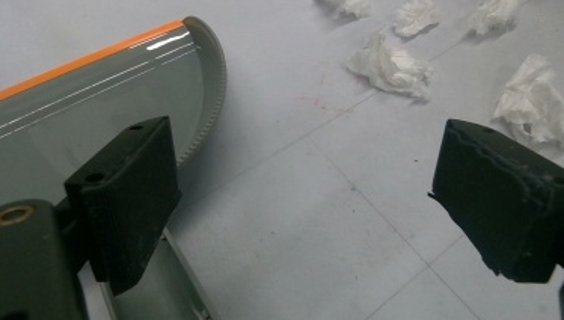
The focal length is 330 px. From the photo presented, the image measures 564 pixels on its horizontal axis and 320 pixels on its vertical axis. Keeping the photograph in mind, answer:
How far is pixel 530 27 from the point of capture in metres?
0.234

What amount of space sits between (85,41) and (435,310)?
0.916 feet

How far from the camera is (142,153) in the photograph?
0.264 ft

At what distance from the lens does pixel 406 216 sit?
0.161m

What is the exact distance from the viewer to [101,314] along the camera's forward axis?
140 mm

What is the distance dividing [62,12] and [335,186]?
0.847 ft

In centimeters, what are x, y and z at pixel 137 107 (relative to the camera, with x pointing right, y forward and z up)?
(-8.9, 20.4, 3.2)

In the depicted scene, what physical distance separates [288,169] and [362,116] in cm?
5.7

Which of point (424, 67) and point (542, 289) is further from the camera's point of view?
point (424, 67)

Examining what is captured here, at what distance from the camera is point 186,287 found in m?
0.143

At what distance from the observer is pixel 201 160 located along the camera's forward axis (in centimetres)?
18.3

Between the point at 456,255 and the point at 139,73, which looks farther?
the point at 139,73

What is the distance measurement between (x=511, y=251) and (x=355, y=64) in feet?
0.539

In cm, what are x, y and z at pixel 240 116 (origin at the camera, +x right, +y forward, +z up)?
(-2.5, 19.9, 2.6)

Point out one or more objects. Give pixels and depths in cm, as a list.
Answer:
- grey dustpan (80, 115): 20.1 cm

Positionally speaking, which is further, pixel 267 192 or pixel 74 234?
pixel 267 192

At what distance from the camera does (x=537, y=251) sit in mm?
69

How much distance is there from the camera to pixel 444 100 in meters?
0.201
